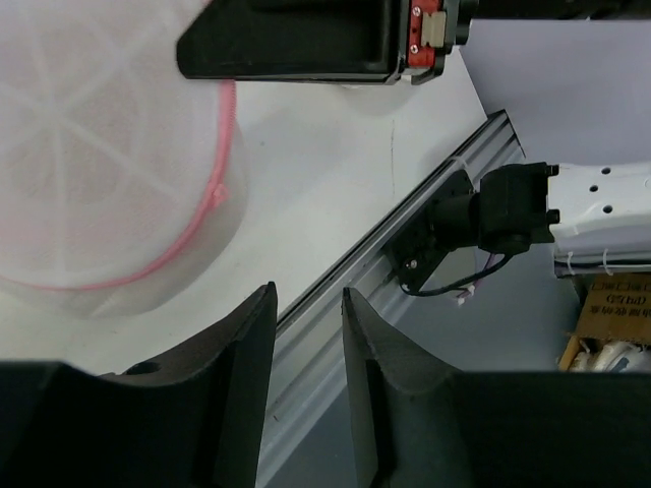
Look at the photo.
The point at 111,46 sits 14.6 cm from the camera.
From the lens, the point at 25,169 is about 15.7 cm away.
From the lens, the point at 100,60 is about 14.8 cm away.
From where the picture was taken, the point at 564,231 is about 36.9 cm away.
From the viewpoint of this photo, the point at 255,205 is 35.8 cm away.
Straight-line distance, the point at 255,205 to the point at 564,231: 28.7 cm.
The estimated depth of the point at 289,95 from the camera is 39.3 cm.
